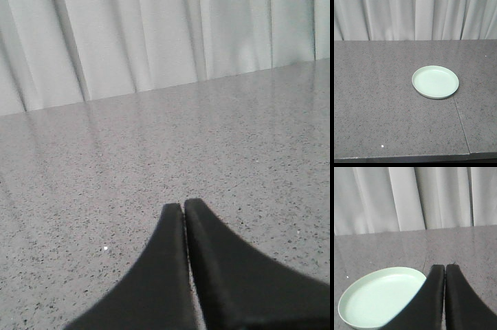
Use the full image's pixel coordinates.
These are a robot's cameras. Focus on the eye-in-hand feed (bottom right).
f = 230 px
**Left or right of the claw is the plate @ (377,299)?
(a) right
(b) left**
(b) left

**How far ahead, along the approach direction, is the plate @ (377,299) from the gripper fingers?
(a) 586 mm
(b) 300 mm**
(b) 300 mm

